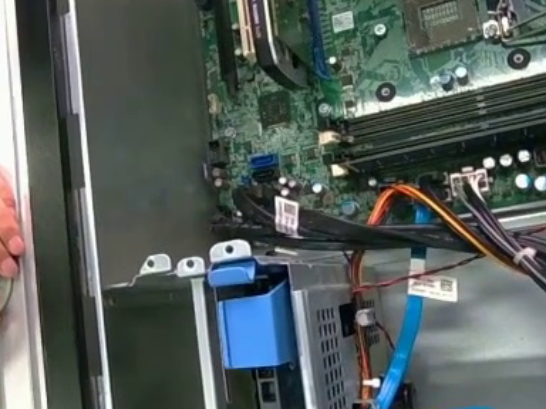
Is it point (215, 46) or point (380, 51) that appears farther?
point (215, 46)

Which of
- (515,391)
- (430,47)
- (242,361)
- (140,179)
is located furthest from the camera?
(430,47)

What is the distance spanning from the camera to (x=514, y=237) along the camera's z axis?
0.848 feet

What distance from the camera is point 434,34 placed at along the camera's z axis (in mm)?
335

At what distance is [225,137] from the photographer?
385mm

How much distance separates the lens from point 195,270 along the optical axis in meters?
0.220

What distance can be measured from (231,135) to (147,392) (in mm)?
180

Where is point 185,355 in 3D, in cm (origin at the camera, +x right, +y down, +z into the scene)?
(-4.9, 8.5, 31.4)

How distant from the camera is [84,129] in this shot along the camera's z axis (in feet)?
0.784

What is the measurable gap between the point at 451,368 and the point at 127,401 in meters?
0.188

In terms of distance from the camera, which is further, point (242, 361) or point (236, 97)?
point (236, 97)

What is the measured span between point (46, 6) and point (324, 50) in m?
0.175

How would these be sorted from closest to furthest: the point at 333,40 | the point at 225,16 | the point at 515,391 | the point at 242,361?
the point at 242,361, the point at 515,391, the point at 333,40, the point at 225,16

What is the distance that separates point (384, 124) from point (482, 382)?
0.533 feet

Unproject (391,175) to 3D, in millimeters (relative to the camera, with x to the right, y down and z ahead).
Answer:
(69, -17, 330)

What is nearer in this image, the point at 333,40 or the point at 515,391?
the point at 515,391

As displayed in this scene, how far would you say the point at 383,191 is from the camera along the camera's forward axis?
0.319m

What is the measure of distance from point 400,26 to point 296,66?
70mm

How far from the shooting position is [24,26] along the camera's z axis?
24.7cm

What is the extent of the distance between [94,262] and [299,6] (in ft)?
0.649

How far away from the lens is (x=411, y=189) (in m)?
0.292

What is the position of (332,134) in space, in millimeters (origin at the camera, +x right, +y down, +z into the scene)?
(35, -41, 336)

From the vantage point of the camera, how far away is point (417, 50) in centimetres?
33.8
